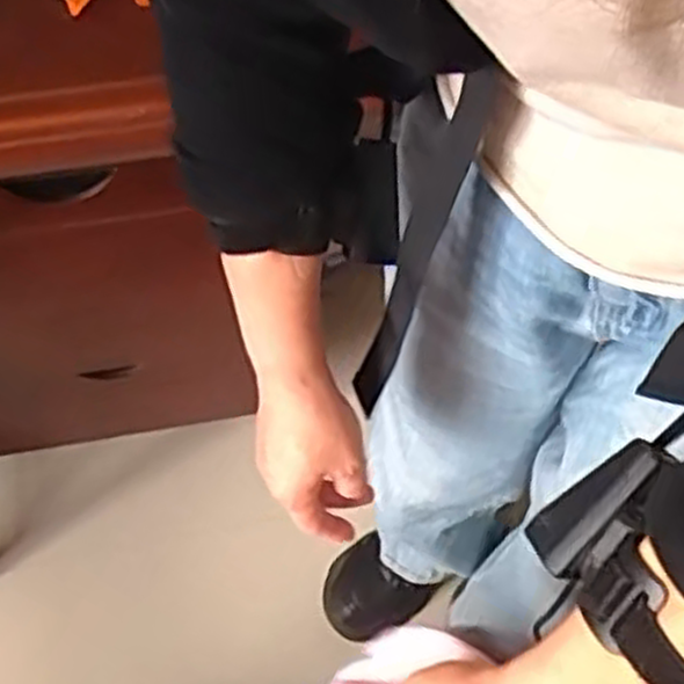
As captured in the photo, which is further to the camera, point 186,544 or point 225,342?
point 186,544

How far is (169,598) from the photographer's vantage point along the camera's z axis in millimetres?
1328

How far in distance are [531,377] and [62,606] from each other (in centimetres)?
87.4

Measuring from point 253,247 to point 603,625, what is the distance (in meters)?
0.242

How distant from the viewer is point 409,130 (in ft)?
1.896

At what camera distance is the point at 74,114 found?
0.588m

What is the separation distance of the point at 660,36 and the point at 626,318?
0.908 ft

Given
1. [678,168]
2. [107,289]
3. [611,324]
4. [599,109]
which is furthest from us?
[107,289]

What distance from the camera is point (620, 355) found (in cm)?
60.7

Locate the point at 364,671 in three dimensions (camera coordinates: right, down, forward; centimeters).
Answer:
(1.3, 20.2, 57.5)

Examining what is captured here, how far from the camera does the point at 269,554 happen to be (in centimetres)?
139.4

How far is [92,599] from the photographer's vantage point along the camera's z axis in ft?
4.183

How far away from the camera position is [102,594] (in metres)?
1.283

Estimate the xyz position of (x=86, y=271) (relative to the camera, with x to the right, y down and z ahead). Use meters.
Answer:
(-0.258, -0.071, 0.901)

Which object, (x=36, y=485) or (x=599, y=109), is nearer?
(x=599, y=109)

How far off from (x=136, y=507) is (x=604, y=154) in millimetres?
1055

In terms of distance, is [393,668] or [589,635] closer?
[589,635]

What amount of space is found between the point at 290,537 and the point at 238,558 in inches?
3.40

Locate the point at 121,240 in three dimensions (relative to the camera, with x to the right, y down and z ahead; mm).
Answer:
(-223, -102, 898)

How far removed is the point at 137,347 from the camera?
1069mm

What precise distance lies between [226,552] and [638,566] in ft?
3.532

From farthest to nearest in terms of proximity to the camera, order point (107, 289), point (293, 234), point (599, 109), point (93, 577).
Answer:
point (93, 577), point (107, 289), point (293, 234), point (599, 109)

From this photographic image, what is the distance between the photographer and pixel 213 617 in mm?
1345
